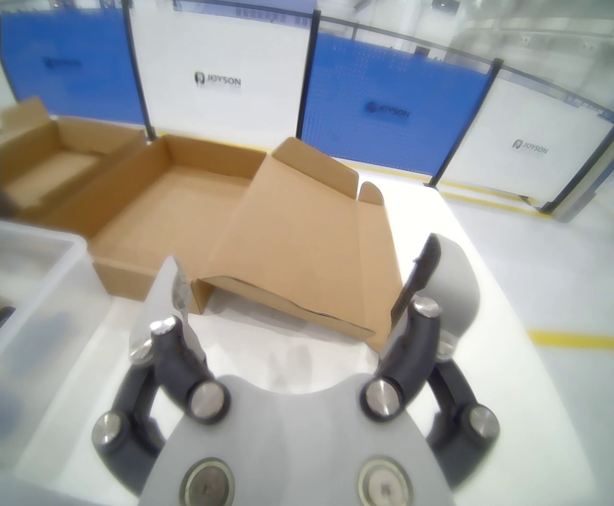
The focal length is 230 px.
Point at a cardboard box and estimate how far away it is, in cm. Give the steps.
Pixel: (280, 229)
Edge pixels: (81, 190), (396, 257)
Span in the image = √((396 - 81)² + (257 - 190)²) = 322 px
Actual span ≈ 48.9 cm
Distance = focal length × actual span / span in the image = 230 × 48.9 / 322 = 34.9 cm
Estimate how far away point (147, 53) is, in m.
1.864
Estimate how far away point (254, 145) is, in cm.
237.6
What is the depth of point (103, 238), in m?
0.332
